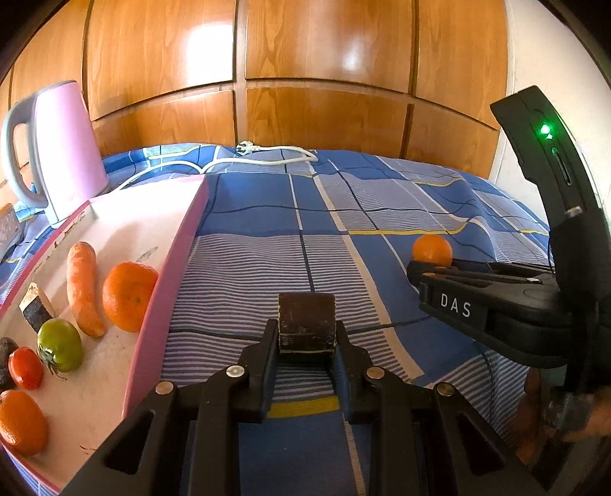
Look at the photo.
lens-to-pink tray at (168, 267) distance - 5 inches
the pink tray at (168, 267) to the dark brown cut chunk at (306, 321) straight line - 3 inches
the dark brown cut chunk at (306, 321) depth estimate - 4 inches
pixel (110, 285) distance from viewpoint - 4 inches
